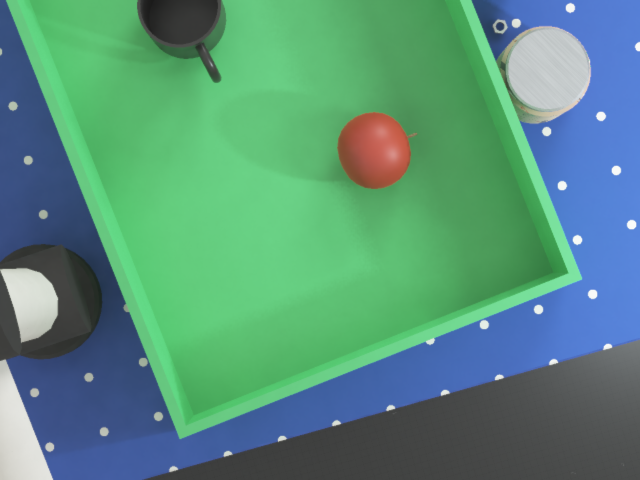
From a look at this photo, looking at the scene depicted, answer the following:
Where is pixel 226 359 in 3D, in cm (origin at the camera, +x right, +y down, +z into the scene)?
(-9.2, 11.8, 190.6)

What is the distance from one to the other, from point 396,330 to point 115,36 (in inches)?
15.77

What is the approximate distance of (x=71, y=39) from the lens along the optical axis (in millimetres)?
1909

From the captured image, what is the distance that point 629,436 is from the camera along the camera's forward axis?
8.502 feet

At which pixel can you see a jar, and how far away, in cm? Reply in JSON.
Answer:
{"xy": [544, 73], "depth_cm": 179.2}

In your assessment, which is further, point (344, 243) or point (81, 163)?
point (344, 243)

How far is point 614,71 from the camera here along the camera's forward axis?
191.2cm

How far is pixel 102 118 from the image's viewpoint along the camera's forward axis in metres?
1.908

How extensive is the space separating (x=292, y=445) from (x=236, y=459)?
0.077 m

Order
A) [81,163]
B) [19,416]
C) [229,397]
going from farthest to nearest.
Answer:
1. [229,397]
2. [81,163]
3. [19,416]

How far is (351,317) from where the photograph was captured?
190.6 cm

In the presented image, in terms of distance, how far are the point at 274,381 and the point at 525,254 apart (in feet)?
0.908

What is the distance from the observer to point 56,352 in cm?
187.4

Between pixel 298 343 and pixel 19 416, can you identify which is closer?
pixel 19 416

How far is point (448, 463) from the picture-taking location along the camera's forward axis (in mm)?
2591

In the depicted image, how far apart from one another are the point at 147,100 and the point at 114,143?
0.053 m

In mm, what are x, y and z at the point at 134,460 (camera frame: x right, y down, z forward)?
(-183, 217, 1908)

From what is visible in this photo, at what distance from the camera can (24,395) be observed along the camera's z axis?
1.908 m
